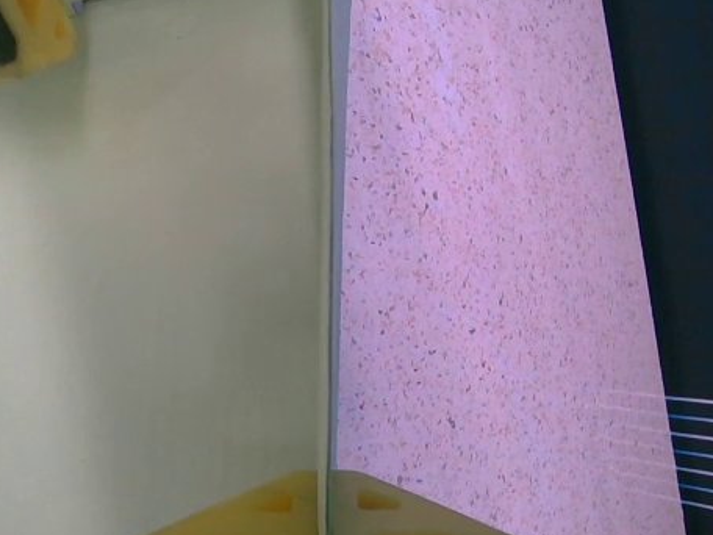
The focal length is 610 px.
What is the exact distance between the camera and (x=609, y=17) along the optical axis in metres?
0.464

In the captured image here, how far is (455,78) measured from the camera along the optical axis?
12.07 inches

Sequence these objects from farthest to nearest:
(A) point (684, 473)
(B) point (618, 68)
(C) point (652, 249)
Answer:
(A) point (684, 473) > (C) point (652, 249) > (B) point (618, 68)

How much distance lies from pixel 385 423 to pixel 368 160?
0.111 m

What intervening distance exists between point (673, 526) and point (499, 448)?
1.039 ft

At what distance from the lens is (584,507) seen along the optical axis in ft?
1.334

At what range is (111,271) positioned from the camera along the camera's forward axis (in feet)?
0.489

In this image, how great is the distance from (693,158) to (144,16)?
445 millimetres

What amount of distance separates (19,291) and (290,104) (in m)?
0.082

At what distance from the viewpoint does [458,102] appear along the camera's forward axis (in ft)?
1.012

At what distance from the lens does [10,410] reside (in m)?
0.143

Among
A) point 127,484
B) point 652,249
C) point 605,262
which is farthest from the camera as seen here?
point 652,249

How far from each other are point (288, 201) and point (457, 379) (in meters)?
0.178

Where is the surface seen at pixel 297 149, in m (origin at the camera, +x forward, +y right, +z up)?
(0.153, -0.015, 0.029)

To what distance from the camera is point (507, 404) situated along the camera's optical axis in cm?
33.6

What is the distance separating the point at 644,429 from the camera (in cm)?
49.5

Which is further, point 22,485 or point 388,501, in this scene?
point 22,485

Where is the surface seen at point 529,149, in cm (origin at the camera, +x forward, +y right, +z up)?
(36.2, 9.9, 6.8)

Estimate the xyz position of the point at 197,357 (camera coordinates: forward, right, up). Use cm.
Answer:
(14.8, -3.9, -2.2)

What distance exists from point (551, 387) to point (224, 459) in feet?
0.909

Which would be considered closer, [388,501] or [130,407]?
[388,501]

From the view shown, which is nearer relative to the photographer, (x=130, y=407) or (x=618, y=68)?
(x=130, y=407)

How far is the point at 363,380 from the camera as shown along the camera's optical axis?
0.251 m
